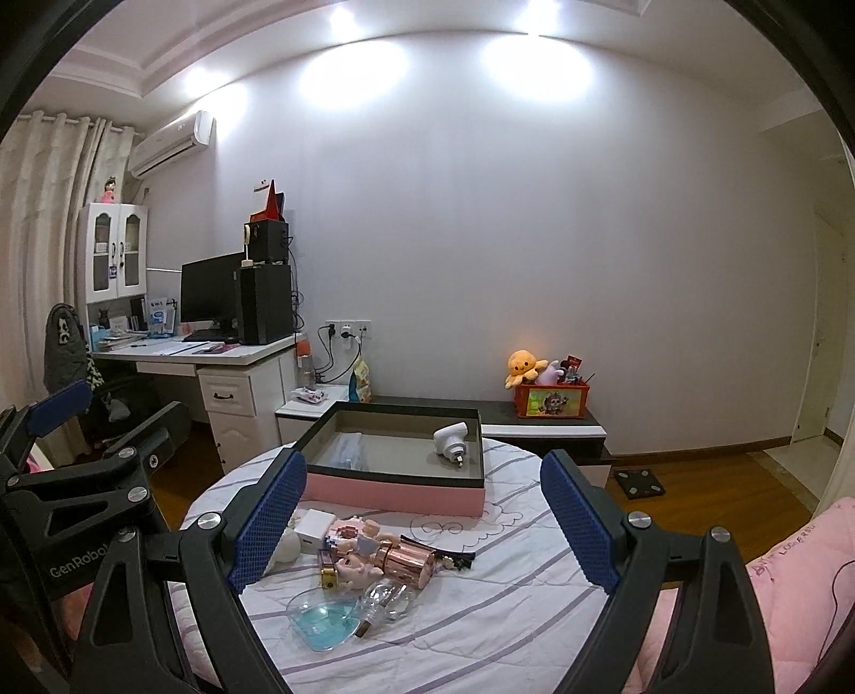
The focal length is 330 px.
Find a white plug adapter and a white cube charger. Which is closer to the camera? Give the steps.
White plug adapter: pixel (452, 437), depth ≈ 51.0 cm
White cube charger: pixel (316, 523), depth ≈ 34.0 cm
Depths: 34.0 < 51.0
Closer: white cube charger
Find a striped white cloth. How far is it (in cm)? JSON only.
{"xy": [508, 603], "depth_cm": 24.6}
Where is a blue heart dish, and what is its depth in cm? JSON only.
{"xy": [323, 619], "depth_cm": 22.6}
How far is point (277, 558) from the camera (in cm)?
28.1
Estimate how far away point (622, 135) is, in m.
1.171
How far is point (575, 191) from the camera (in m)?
1.304
